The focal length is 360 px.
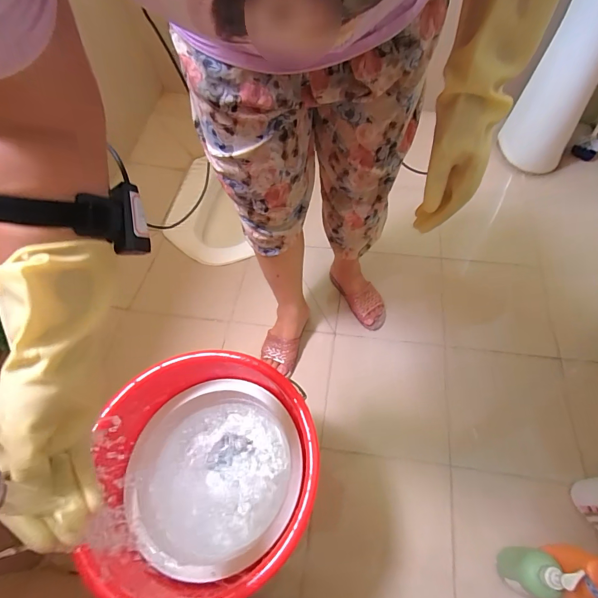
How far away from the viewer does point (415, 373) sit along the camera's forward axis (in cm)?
93.9

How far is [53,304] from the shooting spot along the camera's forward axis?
1.026ft

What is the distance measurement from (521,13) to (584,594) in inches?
32.82

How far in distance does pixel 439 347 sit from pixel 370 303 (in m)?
0.221

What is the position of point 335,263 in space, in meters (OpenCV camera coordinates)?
(0.111, -0.102, 1.043)

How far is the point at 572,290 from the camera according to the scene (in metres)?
0.991

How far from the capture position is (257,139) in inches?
22.08

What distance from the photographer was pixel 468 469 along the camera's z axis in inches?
31.17

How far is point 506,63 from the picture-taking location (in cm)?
32.4

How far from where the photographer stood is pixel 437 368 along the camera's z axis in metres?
0.919

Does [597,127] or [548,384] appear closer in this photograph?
[548,384]

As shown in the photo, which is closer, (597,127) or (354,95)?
(354,95)

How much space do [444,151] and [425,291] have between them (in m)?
0.736

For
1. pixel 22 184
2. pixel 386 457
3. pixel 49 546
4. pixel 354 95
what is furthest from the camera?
pixel 386 457

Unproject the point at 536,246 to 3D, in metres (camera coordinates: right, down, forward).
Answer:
(0.784, -0.172, 1.124)

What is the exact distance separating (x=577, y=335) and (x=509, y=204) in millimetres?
567

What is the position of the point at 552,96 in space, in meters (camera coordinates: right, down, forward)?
(0.761, -0.606, 1.022)

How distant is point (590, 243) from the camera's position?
3.482 ft

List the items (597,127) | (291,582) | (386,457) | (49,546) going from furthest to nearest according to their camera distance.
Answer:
(597,127) → (386,457) → (291,582) → (49,546)

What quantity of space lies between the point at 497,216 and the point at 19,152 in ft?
4.487

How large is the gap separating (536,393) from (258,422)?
2.334 ft

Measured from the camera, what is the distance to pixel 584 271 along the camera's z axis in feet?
3.374
